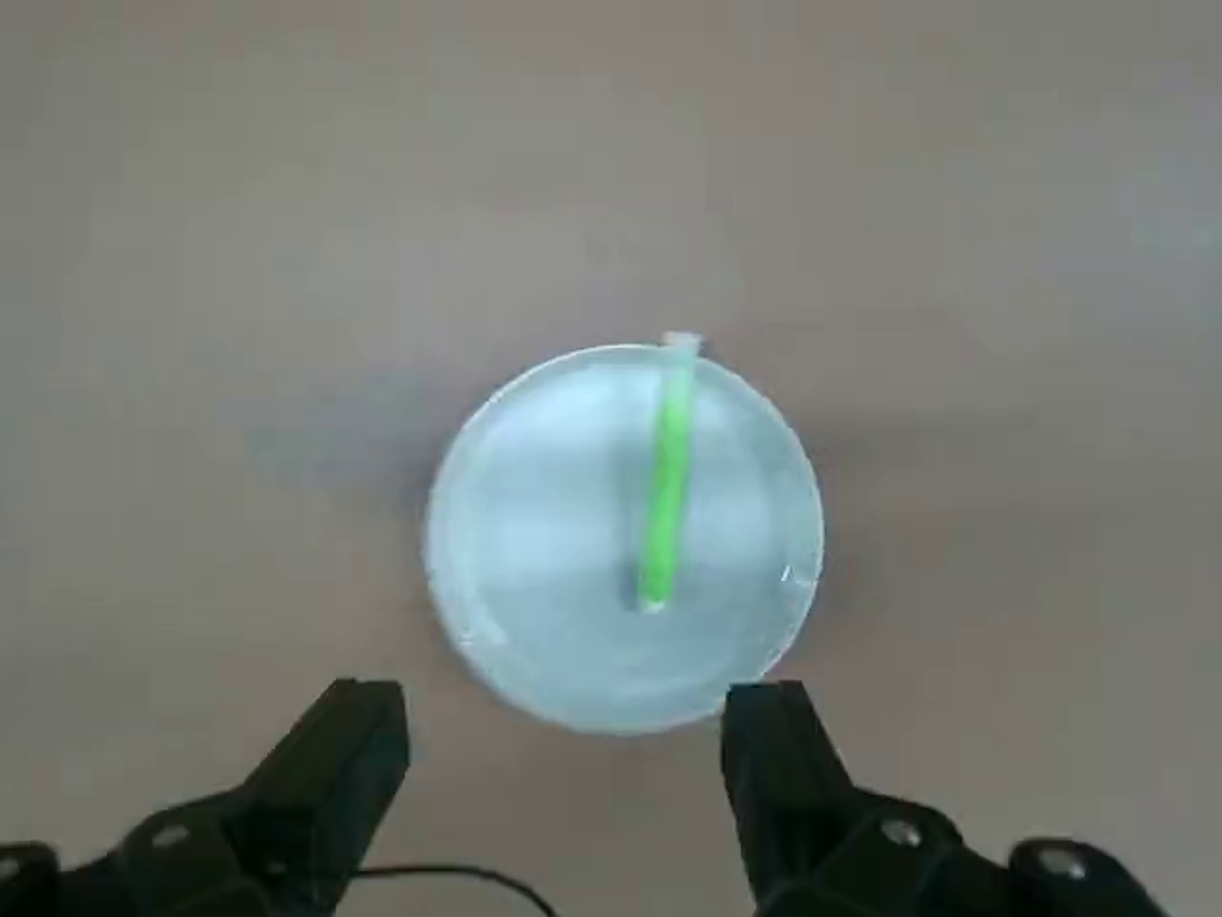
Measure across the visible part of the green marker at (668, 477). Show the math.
Actual size ≈ 13.1 cm
Opposite edges: (654, 609), (684, 334)
Size in the image = √((684 − 654)² + (609 − 334)²) = 277 px
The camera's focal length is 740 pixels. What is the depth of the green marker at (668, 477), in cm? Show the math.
Depth = focal length × actual size ÷ size in the image = 740 × 13.1 ÷ 277 = 35.0 cm
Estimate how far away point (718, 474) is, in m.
0.36
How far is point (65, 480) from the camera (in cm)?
34.5
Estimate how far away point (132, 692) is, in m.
0.36
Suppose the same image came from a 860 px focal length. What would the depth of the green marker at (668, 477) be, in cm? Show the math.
Depth = focal length × actual size ÷ size in the image = 860 × 13.1 ÷ 277 = 40.7 cm
